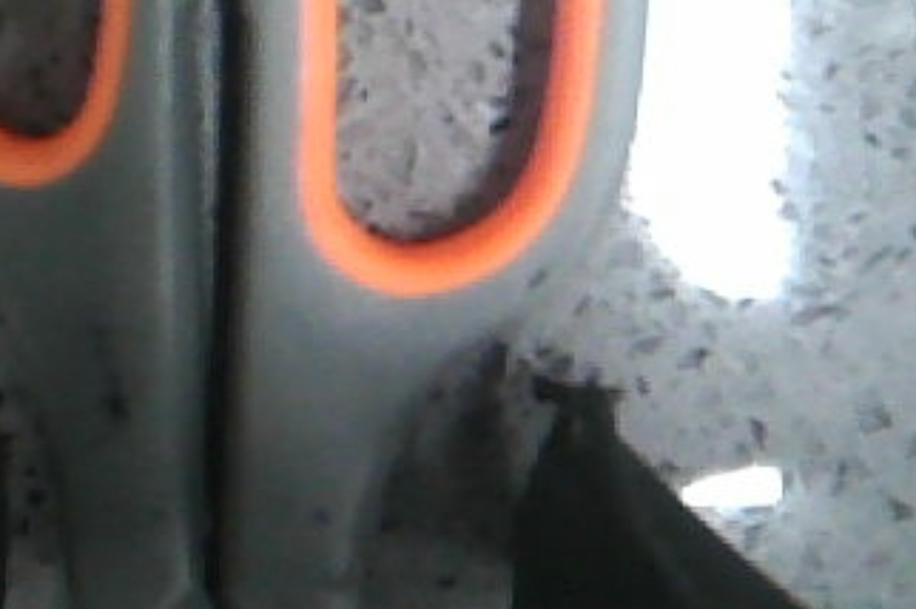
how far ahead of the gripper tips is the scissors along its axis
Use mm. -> The gripper's remaining advance to be level with the scissors is 10 mm.
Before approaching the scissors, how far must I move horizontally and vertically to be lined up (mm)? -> Getting the TCP in line with the scissors takes 3 mm left and 8 mm up.
